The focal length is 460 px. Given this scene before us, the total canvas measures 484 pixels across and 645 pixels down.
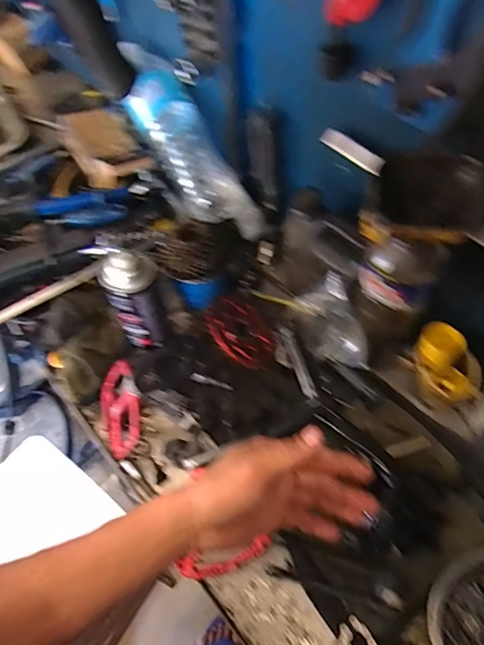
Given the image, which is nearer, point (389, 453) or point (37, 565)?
point (37, 565)

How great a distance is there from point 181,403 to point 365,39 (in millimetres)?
457

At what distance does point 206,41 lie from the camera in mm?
612

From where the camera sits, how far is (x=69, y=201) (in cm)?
69.5

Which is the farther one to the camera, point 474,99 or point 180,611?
point 180,611

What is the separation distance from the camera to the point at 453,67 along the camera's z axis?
0.370 meters

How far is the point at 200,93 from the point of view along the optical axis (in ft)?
2.241

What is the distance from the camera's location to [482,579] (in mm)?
493

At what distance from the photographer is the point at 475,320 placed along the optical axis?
0.505 meters

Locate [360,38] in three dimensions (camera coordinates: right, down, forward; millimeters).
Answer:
(109, -262, 420)

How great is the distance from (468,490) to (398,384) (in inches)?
6.18

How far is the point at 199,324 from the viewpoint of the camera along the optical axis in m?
0.648

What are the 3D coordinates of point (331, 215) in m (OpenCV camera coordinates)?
(0.111, -0.134, 0.570)

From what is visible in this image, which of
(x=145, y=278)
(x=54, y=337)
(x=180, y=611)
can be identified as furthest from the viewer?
(x=180, y=611)

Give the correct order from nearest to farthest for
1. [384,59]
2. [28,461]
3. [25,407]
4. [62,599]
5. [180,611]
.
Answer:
[62,599] → [384,59] → [28,461] → [180,611] → [25,407]

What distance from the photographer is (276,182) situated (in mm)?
644

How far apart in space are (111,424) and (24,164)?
0.483 metres

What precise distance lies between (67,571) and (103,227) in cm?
47.3

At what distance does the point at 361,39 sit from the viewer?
0.420 m

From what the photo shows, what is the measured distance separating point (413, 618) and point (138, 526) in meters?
0.333

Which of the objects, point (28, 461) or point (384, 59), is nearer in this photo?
point (384, 59)

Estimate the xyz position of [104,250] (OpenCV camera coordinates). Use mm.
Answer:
(-203, -107, 675)

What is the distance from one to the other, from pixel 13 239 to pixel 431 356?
61.3 cm
